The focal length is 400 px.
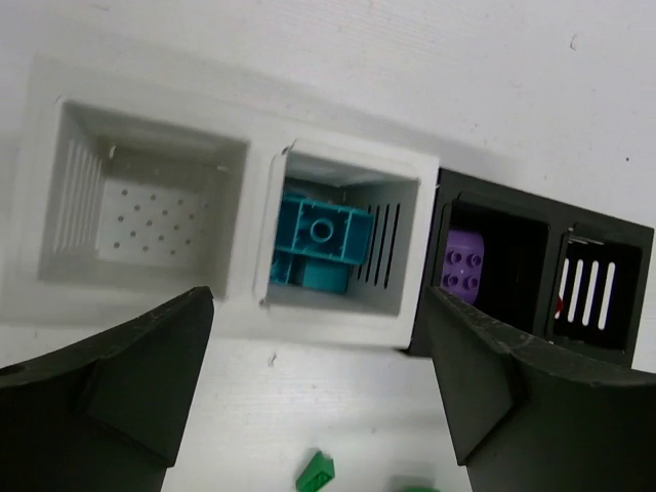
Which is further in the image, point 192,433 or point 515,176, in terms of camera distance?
point 515,176

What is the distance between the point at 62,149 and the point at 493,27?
38.6 centimetres

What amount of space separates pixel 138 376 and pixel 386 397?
0.30 meters

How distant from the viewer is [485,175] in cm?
38.8

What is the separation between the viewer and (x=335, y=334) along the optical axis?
20.4cm

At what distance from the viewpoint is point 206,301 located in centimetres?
14.8

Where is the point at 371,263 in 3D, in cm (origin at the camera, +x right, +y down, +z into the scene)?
(2.6, 0.8, 25.3)

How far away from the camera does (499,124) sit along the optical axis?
391 mm

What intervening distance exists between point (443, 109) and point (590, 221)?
168 millimetres

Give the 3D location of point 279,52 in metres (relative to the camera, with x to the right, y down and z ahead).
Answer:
(-0.040, -0.156, 0.312)

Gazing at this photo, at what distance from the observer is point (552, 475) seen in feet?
0.23

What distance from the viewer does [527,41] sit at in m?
0.40

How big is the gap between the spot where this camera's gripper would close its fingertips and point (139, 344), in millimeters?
67

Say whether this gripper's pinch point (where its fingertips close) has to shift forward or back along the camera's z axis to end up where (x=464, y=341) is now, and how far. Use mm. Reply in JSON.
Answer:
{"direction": "back", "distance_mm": 45}

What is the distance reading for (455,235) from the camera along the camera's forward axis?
280mm

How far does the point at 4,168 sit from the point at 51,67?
0.15m

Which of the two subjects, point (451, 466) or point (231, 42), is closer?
point (231, 42)

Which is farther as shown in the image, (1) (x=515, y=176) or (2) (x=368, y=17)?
(1) (x=515, y=176)

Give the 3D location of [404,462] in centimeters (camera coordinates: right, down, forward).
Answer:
(7.0, 20.0, 37.8)

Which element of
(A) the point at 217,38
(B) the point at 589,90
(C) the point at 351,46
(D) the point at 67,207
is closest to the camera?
(D) the point at 67,207

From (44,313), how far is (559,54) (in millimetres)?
491

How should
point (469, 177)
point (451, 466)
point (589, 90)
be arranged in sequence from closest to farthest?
point (469, 177) → point (451, 466) → point (589, 90)

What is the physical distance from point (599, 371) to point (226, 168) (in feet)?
0.82

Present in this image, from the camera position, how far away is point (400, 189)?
0.760 feet

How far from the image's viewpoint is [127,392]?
91mm

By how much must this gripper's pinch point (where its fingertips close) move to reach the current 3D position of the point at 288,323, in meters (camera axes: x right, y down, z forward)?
(-0.015, 0.019, 0.045)

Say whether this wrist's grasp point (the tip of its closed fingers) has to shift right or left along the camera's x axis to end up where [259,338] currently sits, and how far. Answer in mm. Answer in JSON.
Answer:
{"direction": "left", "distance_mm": 28}
